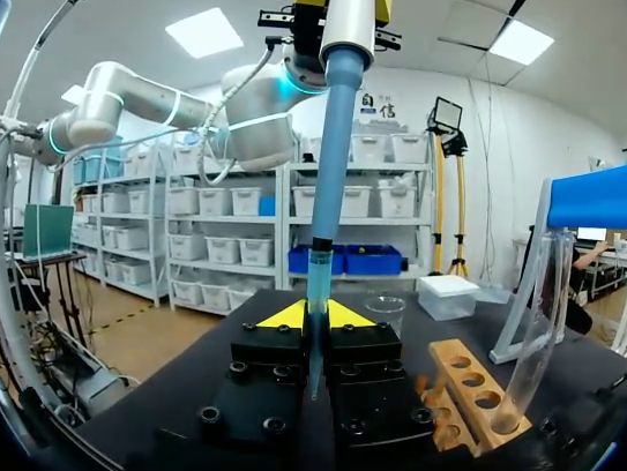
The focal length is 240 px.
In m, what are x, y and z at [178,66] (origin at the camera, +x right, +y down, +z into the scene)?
(-1.584, -1.894, 1.977)

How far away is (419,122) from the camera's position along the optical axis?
2.14m

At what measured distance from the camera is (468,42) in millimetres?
1401

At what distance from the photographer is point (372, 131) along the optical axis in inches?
87.08

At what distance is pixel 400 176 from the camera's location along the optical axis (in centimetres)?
192.3

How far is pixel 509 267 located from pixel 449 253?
857 millimetres

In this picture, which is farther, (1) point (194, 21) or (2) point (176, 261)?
(2) point (176, 261)

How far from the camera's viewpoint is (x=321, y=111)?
227.6 cm

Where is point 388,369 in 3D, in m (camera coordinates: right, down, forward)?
(0.025, 0.046, 0.070)

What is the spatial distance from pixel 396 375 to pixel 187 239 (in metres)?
2.24

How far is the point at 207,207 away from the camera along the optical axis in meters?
1.98

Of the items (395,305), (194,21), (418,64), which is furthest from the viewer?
(418,64)

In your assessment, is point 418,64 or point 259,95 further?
point 418,64

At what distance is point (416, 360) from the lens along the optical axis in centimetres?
30.8

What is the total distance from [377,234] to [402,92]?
1.54m

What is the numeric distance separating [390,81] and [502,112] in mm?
1459

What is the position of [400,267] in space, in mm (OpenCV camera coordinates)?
(635, 242, 1714)

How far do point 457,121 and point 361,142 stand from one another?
0.80 metres

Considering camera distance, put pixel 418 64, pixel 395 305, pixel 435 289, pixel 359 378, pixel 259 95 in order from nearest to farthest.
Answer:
pixel 359 378
pixel 259 95
pixel 395 305
pixel 435 289
pixel 418 64

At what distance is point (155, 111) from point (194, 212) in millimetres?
1686

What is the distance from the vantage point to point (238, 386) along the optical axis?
63mm

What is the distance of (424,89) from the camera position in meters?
2.10

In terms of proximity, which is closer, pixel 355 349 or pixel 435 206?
pixel 355 349
